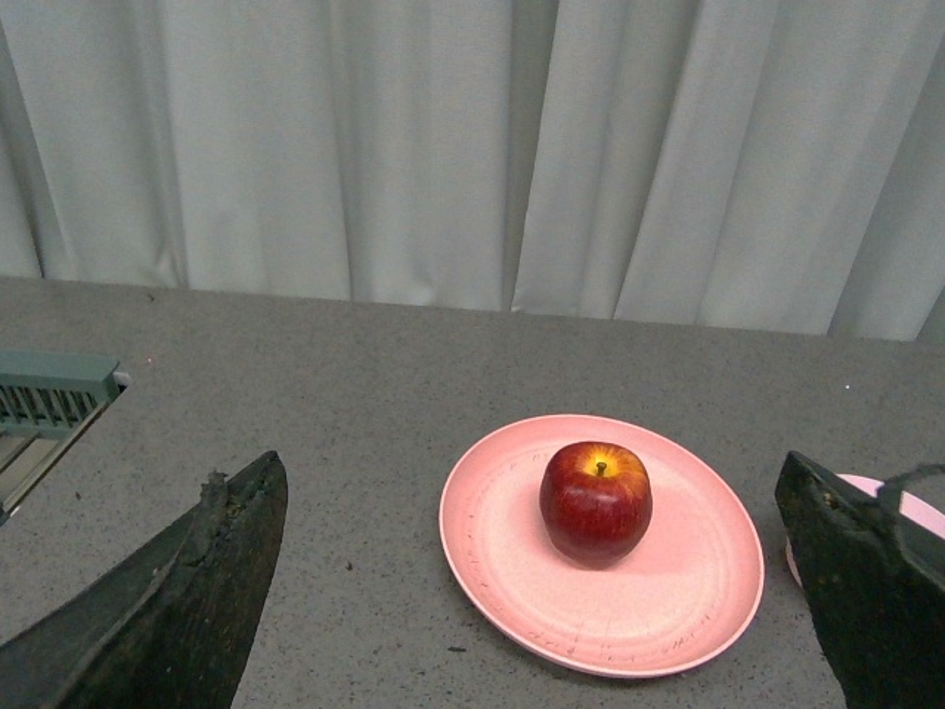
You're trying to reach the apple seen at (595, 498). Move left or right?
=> Right
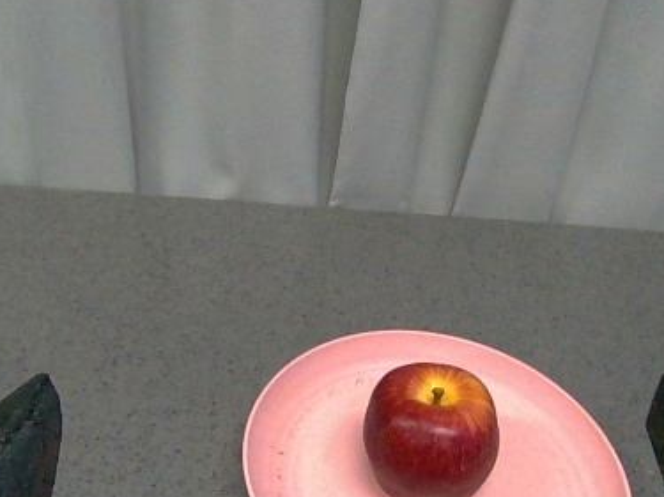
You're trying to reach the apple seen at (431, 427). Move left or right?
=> Right
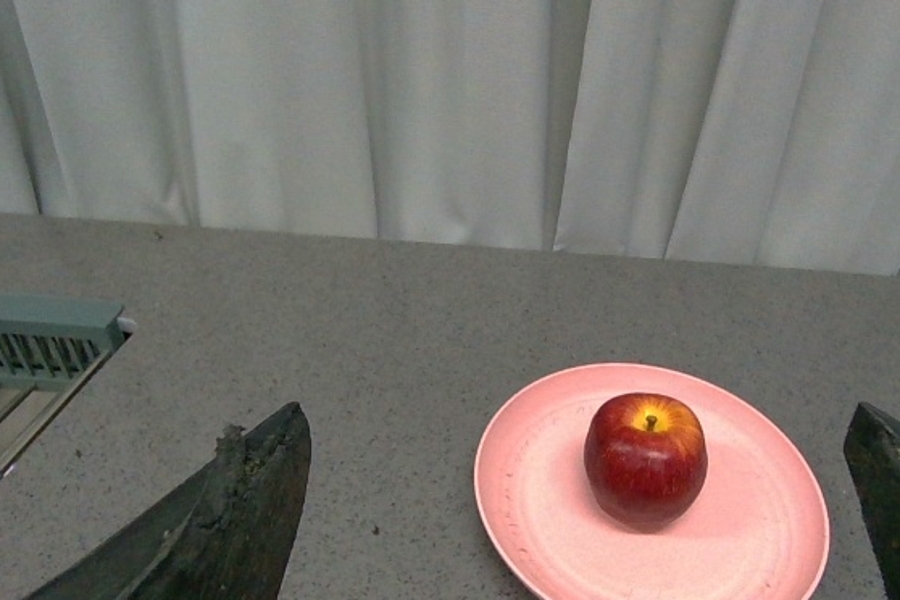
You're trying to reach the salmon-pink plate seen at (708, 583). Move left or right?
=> Right
